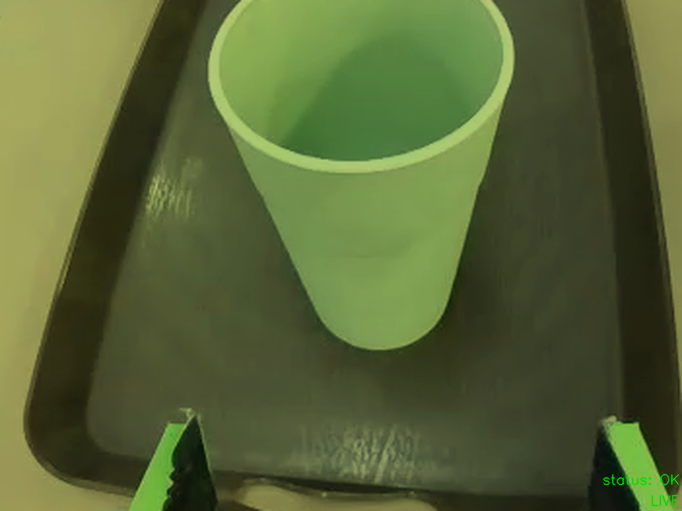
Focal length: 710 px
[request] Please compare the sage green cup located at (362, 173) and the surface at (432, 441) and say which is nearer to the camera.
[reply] sage green cup located at (362, 173)
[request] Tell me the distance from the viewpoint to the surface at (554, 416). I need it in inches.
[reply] 11.5
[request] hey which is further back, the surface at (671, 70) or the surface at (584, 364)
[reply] surface at (671, 70)
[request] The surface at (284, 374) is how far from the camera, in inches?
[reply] 12.4
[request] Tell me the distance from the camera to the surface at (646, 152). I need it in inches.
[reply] 12.8
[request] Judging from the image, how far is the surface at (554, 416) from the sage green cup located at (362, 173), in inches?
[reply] 6.8
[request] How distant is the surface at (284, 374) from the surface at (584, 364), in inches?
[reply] 5.3
